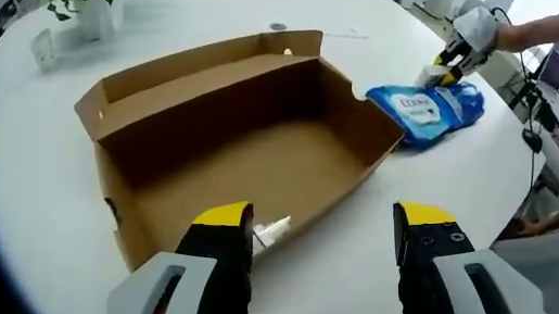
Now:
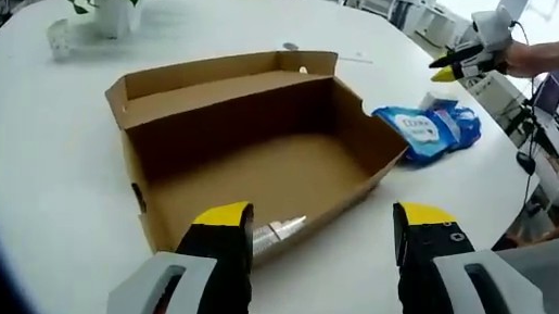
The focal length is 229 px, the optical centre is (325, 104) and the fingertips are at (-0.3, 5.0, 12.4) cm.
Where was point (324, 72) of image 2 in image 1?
[309, 53]
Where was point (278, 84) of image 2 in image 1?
[261, 69]
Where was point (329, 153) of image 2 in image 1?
[320, 141]
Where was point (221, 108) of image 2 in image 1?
[204, 101]
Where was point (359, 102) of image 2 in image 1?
[349, 85]
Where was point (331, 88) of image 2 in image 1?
[317, 70]
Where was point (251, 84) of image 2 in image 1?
[234, 71]
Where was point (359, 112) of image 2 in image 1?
[349, 96]
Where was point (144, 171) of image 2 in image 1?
[125, 178]
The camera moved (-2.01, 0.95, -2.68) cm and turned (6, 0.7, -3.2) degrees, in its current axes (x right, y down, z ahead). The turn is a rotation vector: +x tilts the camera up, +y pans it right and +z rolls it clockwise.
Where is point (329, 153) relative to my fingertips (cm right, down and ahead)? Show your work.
In image 1: (320, 141)
Lens distortion: small
Corrected for the turn = (320, 141) rotated by (-6, -0.7, 3.2) degrees = (314, 166)
Parallax in x = 314 - 329 = -15 px
Pixels from centre = 314 - 325 = -11 px
Depth = (focal length * move right - pixels from centre * move ahead) / parallax = (229 * (-2.01) - (-11) * (-2.68)) / (-15) = (-460.29 - 29.48) / (-15) = -489.77 / (-15) = 32.7 cm
Right of the camera ~ 0.6 cm
Down from the camera ~ 7.2 cm
Offset = (right, down, depth) - fingertips = (0.6, 7.2, 32.7) - (-0.3, 5.0, 12.4) = (0.9, 2.2, 20.3) cm
Between the fingers? no
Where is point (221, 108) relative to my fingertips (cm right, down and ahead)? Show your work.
In image 1: (204, 101)
Lens distortion: too large to triangulate
Depth by eye ~ 23.1 cm
Right of the camera ~ -11.3 cm
Down from the camera ~ 0.4 cm
Offset = (right, down, depth) - fingertips = (-11.3, 0.4, 23.1) - (-0.3, 5.0, 12.4) = (-11.0, -4.6, 10.7) cm
Between the fingers? no
